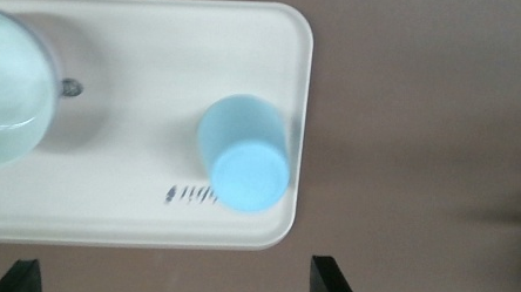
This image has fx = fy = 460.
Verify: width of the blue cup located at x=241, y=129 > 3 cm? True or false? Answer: true
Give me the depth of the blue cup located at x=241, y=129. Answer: 0.333 m
